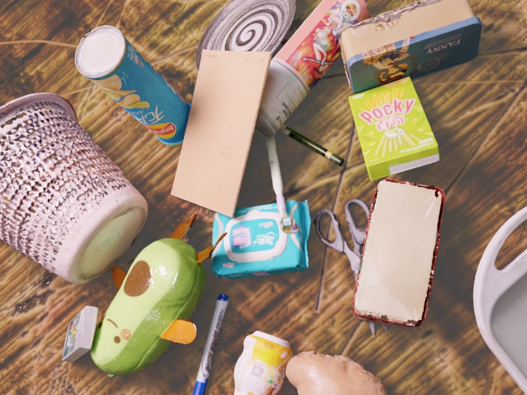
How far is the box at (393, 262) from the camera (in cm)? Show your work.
Opposite edges: (411, 182), (386, 323)
Physical size across the view ≈ 17.1 cm
Apparent size = √((411 - 386)² + (323 - 182)²) = 143 px
Focal length ≈ 600 px
Distance = focal length × physical size / apparent size = 600 × 17.1 / 143 = 71.7 cm
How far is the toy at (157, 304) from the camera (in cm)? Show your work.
Opposite edges: (185, 220), (142, 368)
Physical size across the view ≈ 20.1 cm
Apparent size = √((185 - 142)² + (368 - 220)²) = 154 px
Distance = focal length × physical size / apparent size = 600 × 20.1 / 154 = 78.3 cm
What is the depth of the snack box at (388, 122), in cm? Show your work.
Opposite edges: (379, 86), (406, 170)
Physical size across the view ≈ 11.1 cm
Apparent size = √((406 - 379)² + (170 - 86)²) = 88 px
Distance = focal length × physical size / apparent size = 600 × 11.1 / 88 = 75.7 cm
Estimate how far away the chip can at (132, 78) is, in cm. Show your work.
Opposite edges: (81, 40), (185, 128)
Physical size across the view ≈ 18.5 cm
Apparent size = √((185 - 81)² + (128 - 40)²) = 136 px
Distance = focal length × physical size / apparent size = 600 × 18.5 / 136 = 81.6 cm
